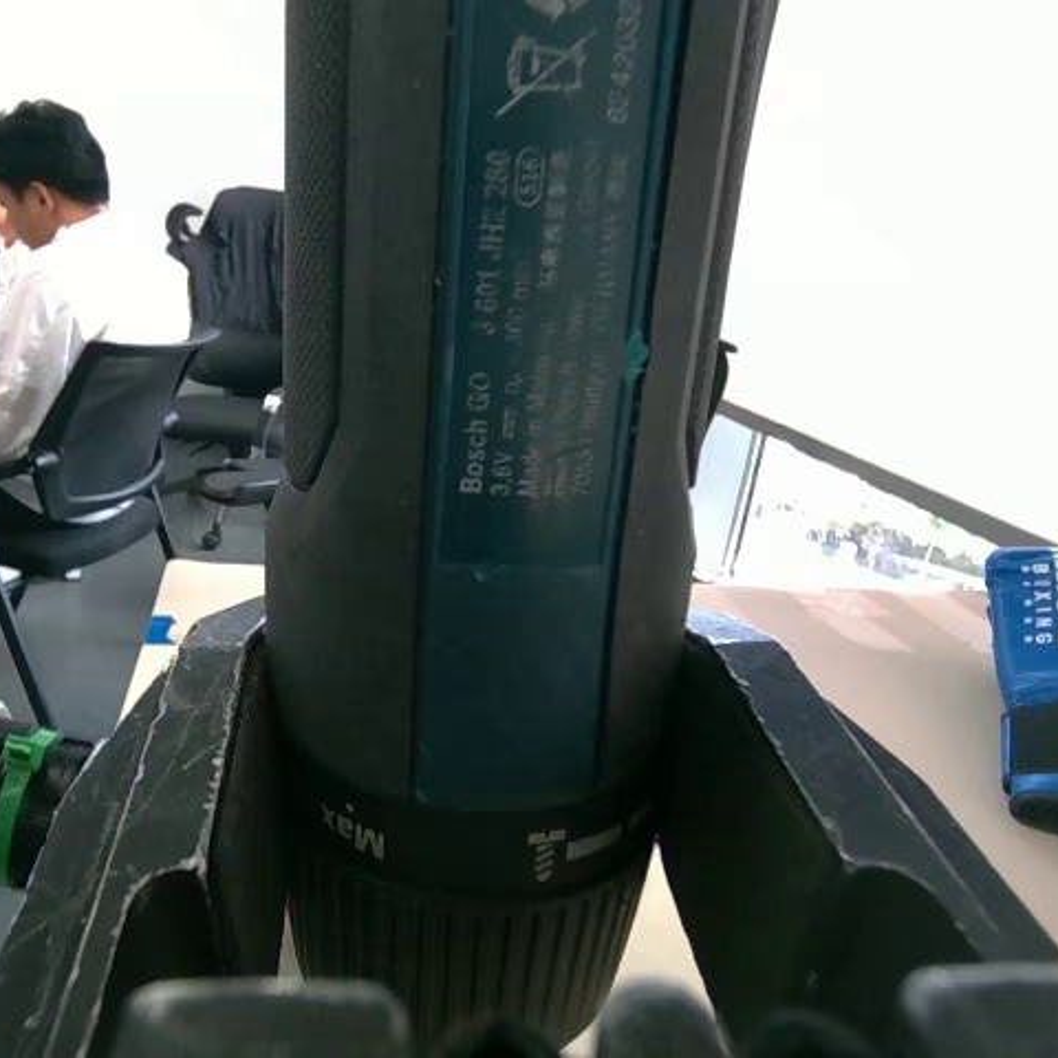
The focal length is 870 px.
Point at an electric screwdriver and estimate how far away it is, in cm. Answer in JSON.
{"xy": [514, 170], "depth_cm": 5.6}
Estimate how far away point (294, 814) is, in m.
0.079
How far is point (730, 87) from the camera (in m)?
0.058
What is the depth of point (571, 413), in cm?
6.1
